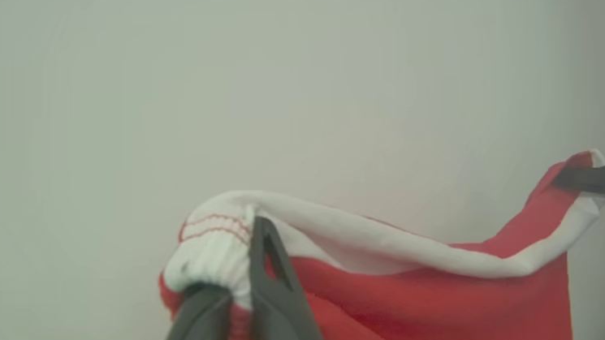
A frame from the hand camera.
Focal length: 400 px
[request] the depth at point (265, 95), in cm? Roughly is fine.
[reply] Approximately 25cm.
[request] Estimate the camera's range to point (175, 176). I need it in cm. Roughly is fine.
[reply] Approximately 21cm.
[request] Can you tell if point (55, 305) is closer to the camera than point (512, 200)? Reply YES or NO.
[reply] YES.
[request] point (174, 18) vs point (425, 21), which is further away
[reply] Point (425, 21).
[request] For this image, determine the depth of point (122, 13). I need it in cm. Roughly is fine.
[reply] Approximately 20cm.
